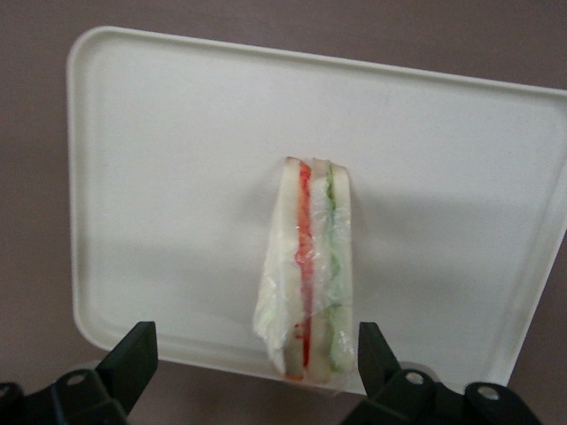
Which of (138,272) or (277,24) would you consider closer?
(277,24)

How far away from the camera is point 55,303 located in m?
0.310

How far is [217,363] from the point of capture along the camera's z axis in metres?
0.313

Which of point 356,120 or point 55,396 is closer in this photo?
point 55,396

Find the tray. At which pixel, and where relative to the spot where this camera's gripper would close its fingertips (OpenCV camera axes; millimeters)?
(177, 177), offset (-73, -84, 108)

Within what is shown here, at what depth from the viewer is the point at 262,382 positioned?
1.039 ft

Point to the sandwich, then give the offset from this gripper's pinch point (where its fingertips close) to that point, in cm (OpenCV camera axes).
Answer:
[309,283], offset (2.7, -1.0, 5.7)

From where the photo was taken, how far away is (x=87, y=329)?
0.308 metres

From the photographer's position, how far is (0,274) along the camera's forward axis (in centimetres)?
30.6

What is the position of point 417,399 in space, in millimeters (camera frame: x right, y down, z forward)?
(37, 51, 95)

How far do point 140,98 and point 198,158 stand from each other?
0.200 ft

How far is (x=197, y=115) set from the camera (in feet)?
0.846

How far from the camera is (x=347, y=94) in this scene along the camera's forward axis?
0.809 ft

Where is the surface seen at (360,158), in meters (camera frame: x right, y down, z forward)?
(0.056, -0.044, 0.258)

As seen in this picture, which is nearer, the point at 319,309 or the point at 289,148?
the point at 319,309

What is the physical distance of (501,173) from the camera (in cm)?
25.4

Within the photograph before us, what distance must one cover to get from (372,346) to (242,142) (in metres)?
0.183

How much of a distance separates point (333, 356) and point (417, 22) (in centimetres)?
23.0

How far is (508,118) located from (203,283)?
0.268 m
